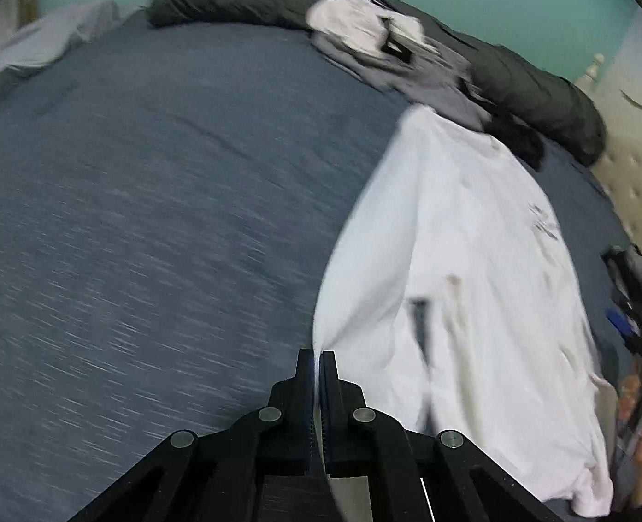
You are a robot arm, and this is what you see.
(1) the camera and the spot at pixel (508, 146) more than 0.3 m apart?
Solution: Yes.
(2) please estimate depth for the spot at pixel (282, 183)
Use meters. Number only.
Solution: 0.265
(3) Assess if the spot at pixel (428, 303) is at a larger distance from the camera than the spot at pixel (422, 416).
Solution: Yes.
